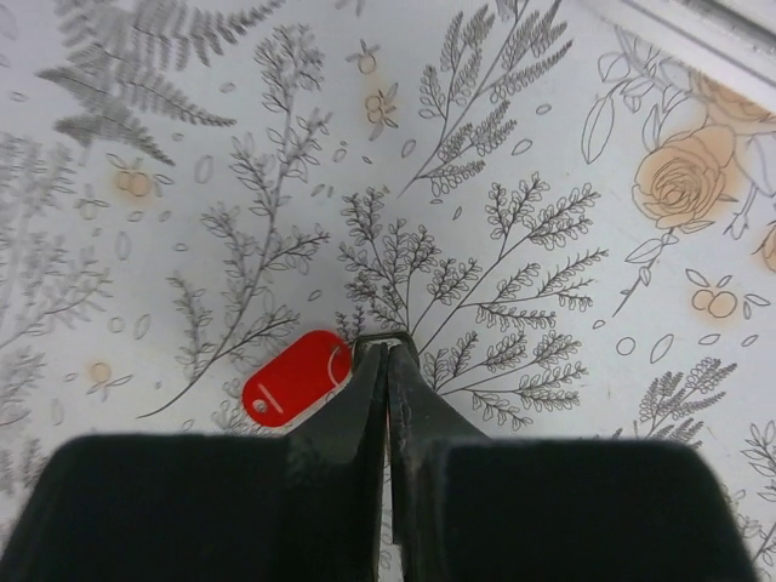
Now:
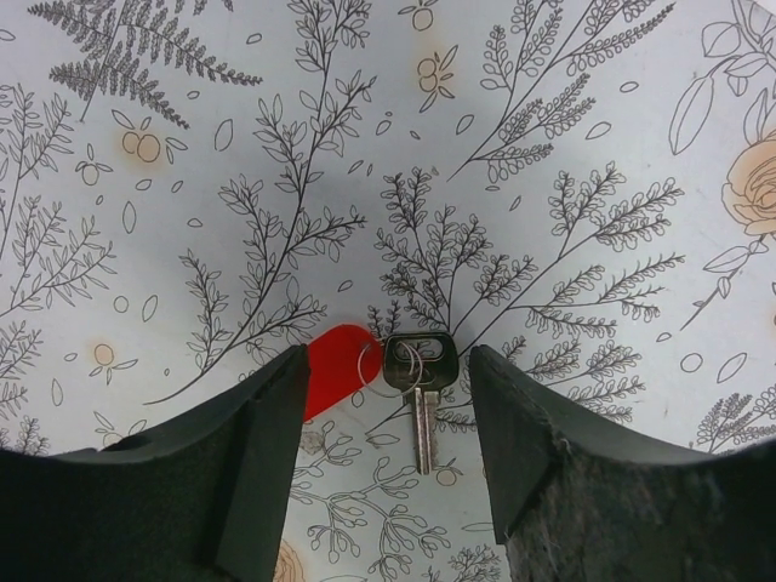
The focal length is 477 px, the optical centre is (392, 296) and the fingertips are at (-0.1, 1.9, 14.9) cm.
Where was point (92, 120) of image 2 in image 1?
[91, 163]
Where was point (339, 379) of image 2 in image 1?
[313, 381]
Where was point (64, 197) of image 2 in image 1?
[66, 231]
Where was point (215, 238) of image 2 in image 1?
[199, 259]
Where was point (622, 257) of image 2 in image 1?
[554, 255]
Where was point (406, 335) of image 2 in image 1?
[371, 336]
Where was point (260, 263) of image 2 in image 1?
[239, 280]
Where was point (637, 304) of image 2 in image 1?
[571, 296]
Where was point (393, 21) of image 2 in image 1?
[343, 67]
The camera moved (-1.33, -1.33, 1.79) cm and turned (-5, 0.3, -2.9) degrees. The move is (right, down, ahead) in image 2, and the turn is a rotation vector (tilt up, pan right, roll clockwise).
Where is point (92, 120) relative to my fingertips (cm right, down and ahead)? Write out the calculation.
In image 1: (91, 163)
Lens distortion: small
Corrected for the turn = (91, 163) rotated by (5, -0.3, 2.9) degrees = (87, 101)
Parallax in y = 101 − 120 = -19 px
Pixels from centre = 101 − 296 = -195 px
Depth = (focal length × move down − pixels from centre × move ahead) / parallax = (477 × (-1.33) − (-195) × 1.79) / (-19) = (-634.41 − (-349.05)) / (-19) = -285.36 / (-19) = 15.0 cm
Right of the camera ≈ -9.6 cm
Down from the camera ≈ -5.6 cm
From the fingertips = (right, down, depth) − fingertips = (-9.6, -5.6, 15.0) − (-0.1, 1.9, 14.9) = (-9.5, -7.5, 0.1) cm
If I closed now, would that point be between the fingertips? no
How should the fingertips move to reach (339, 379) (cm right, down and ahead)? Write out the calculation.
In image 1: (313, 381)
Lens distortion: small
Corrected for the turn = (313, 381) rotated by (5, -0.3, 2.9) degrees = (308, 335)
Parallax in y = 335 − 379 = -44 px
Pixels from centre = 335 − 296 = 39 px
Depth = (focal length × move down − pixels from centre × move ahead) / parallax = (477 × (-1.33) − 39 × 1.79) / (-44) = (-634.41 − 69.81) / (-44) = -704.22 / (-44) = 16.0 cm
Right of the camera = (x − centre x) × depth / focal length = (339 − 392) × 16.0 / 477 = -1.8 cm
Down from the camera = (y − centre y) × depth / focal length = (379 − 296) × 16.0 / 477 = 2.8 cm
From the fingertips = (right, down, depth) − fingertips = (-1.8, 2.8, 16.0) − (-0.1, 1.9, 14.9) = (-1.7, 0.9, 1.1) cm
If I closed now, would that point be between the fingertips? maybe
